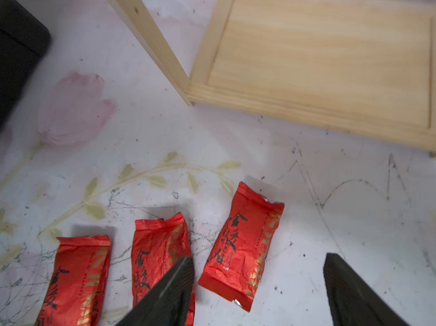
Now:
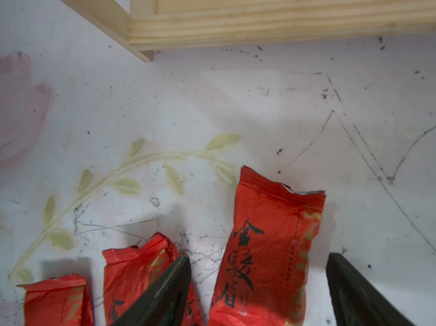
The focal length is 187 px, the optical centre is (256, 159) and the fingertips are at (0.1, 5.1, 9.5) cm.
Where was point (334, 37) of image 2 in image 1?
[301, 124]
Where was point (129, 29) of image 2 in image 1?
[188, 89]
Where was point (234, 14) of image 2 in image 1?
[251, 98]
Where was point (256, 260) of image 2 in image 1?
[240, 235]
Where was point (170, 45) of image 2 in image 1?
[210, 103]
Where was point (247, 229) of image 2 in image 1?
[238, 217]
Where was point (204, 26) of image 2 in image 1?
[234, 100]
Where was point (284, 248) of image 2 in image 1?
[257, 230]
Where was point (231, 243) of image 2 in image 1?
[227, 224]
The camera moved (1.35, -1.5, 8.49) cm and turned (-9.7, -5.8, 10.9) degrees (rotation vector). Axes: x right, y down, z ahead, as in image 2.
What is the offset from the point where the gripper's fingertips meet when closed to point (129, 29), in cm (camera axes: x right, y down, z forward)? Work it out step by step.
Same point in image 1: (188, 89)
Lens distortion: small
Corrected for the turn = (188, 89) rotated by (9.7, 5.8, -10.9) degrees = (189, 67)
Parallax in x = 189 - 129 = 60 px
Pixels from centre = 189 - 256 = -67 px
Depth = (focal length * move right - pixels from centre * move ahead) / parallax = (187 * 1.35 - (-67) * 8.49) / 60 = (252.45 - (-568.83)) / 60 = 821.28 / 60 = 13.7 cm
Right of the camera: about -9.4 cm
Down from the camera: about -8.9 cm
From the fingertips = (right, down, depth) - fingertips = (-9.4, -8.9, 13.7) - (0.1, 5.1, 9.5) = (-9.5, -14.0, 4.2) cm
Between the fingers? no
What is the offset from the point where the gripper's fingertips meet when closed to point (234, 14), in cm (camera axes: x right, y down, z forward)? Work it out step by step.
Same point in image 1: (251, 98)
Lens distortion: small
Corrected for the turn = (251, 98) rotated by (9.7, 5.8, -10.9) degrees = (255, 61)
Parallax in y = 61 - 14 = 47 px
Pixels from centre = 61 - 159 = -98 px
Depth = (focal length * move down - pixels from centre * move ahead) / parallax = (187 * (-1.5) - (-98) * 8.49) / 47 = (-280.5 - (-832.02)) / 47 = 551.52 / 47 = 11.7 cm
Right of the camera: about -1.4 cm
Down from the camera: about -8.5 cm
From the fingertips = (right, down, depth) - fingertips = (-1.4, -8.5, 11.7) - (0.1, 5.1, 9.5) = (-1.5, -13.6, 2.2) cm
Between the fingers? no
